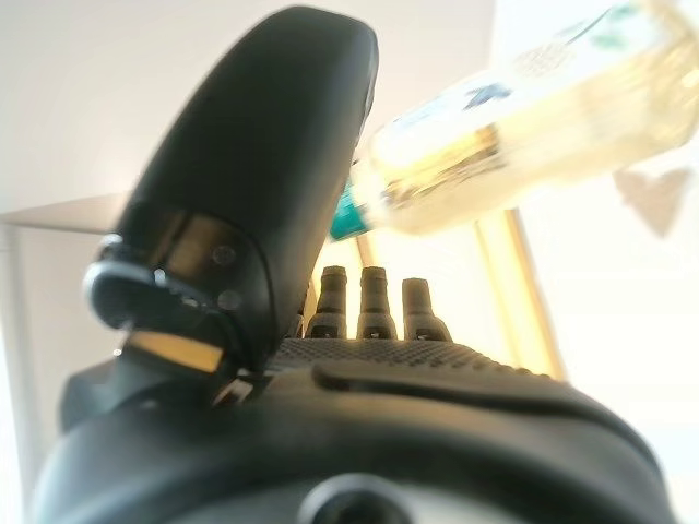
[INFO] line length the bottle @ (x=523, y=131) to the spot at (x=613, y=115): 3.3 cm
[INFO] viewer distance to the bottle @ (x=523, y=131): 14.2 cm
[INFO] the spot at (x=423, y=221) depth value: 17.2 cm
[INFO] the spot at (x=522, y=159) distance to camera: 14.8 cm
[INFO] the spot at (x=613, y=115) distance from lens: 13.3 cm
